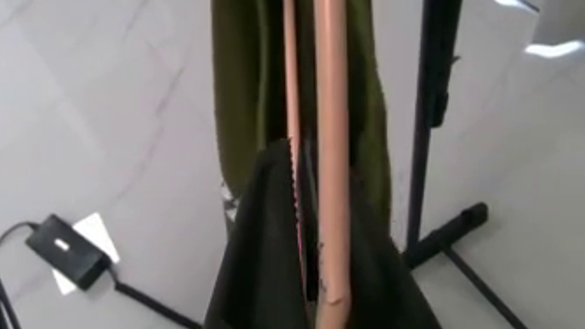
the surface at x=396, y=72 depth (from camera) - 1.55 m
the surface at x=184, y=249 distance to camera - 1.33 m
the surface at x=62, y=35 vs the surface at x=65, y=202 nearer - The surface at x=65, y=202
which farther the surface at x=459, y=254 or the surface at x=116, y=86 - The surface at x=116, y=86
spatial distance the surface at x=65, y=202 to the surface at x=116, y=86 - 0.41 m
